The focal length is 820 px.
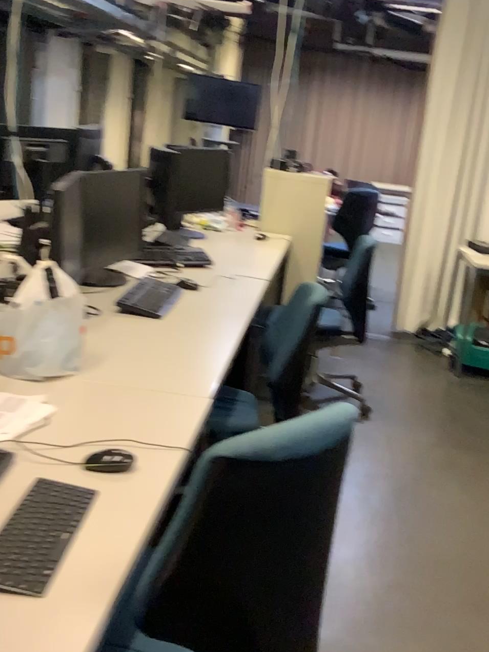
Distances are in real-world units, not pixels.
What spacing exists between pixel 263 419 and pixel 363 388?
171 cm

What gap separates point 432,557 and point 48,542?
1.88 metres

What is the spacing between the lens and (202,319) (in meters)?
2.81

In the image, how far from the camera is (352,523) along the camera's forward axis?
120 inches

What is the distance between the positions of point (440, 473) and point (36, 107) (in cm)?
257

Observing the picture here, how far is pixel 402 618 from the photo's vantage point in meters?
2.47

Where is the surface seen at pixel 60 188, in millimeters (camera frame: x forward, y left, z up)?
(2404, 534, 398)

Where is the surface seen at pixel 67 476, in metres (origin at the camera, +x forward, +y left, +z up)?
(1.56, 0.33, -0.28)

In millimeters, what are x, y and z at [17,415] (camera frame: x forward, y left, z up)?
(1830, 499, -197)

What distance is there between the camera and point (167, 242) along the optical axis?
3.69 meters

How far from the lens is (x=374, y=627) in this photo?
7.92 feet

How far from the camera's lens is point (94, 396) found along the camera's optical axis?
201 centimetres

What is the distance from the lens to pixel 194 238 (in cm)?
414

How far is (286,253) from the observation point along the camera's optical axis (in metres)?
4.55

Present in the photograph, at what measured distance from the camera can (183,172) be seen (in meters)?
4.54

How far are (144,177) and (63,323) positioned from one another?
1.75 m
